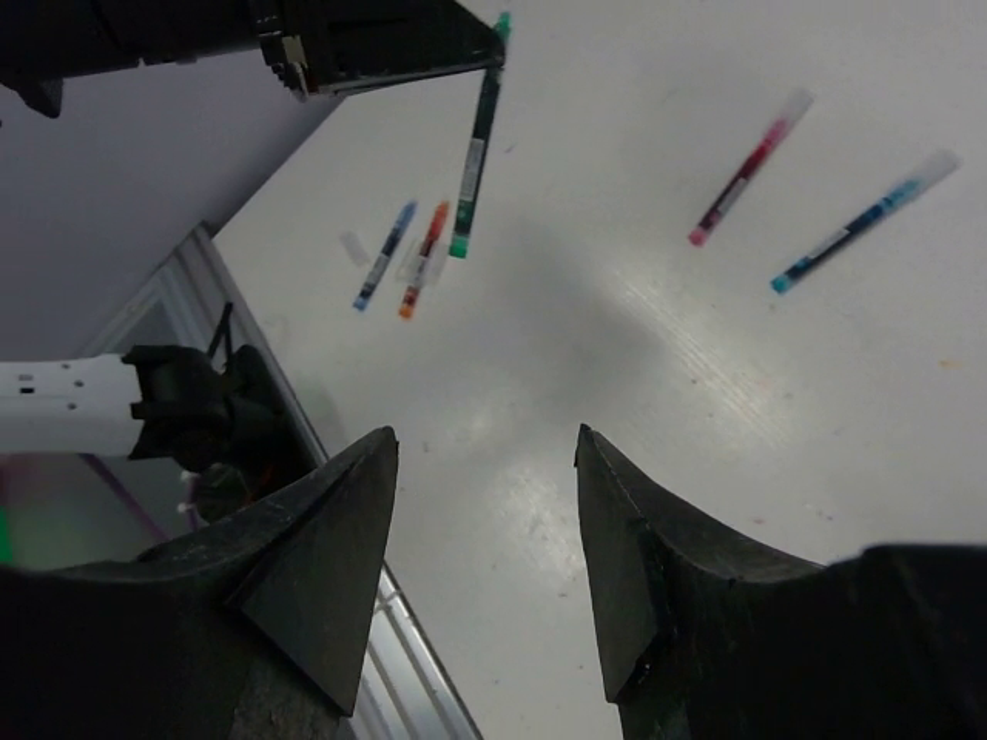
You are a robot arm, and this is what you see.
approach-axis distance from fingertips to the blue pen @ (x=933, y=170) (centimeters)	28.5
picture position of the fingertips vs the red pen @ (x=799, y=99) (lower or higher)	lower
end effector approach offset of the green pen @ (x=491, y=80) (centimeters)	19.9
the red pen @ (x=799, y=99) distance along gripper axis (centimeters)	37.1
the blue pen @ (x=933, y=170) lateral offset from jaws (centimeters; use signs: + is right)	29.5
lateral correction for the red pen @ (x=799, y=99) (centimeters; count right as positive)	22.8
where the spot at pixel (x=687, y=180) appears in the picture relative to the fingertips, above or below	above
